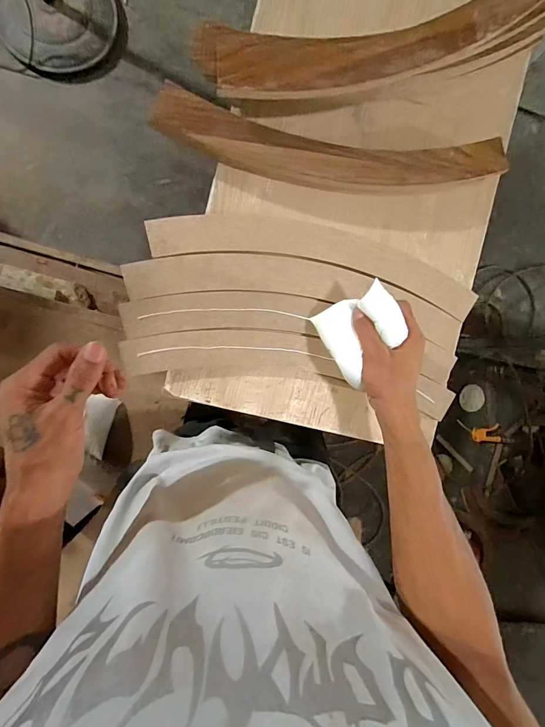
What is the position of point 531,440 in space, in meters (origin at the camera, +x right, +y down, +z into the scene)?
(1.200, 0.356, 1.645)

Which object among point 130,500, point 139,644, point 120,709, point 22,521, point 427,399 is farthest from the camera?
point 427,399

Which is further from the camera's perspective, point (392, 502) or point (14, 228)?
point (14, 228)

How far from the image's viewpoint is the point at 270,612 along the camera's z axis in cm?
22.8

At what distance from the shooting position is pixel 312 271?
0.465 metres

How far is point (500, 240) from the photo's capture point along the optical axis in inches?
67.90

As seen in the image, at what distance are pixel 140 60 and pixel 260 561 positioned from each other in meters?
1.767

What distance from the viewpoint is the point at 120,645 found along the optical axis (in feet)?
0.633

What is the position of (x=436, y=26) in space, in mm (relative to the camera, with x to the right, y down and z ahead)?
(188, -387, 408)

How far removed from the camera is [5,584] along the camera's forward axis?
268 mm

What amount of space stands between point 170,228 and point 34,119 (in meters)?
1.331

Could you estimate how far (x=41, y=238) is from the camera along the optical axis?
1.346 meters

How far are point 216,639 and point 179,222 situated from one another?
419 mm

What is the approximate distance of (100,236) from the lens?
1433mm

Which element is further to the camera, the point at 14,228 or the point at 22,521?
the point at 14,228

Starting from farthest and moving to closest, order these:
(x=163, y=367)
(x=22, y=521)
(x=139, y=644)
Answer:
(x=163, y=367), (x=22, y=521), (x=139, y=644)

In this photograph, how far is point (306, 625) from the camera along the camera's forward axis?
224 mm

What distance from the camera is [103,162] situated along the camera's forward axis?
1373mm

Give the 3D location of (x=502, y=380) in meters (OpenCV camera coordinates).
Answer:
(1.043, 0.079, 1.608)

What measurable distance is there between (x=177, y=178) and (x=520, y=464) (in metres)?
1.906

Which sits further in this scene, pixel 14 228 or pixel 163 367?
pixel 14 228

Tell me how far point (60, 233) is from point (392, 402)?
4.813ft

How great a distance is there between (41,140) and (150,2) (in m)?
0.667
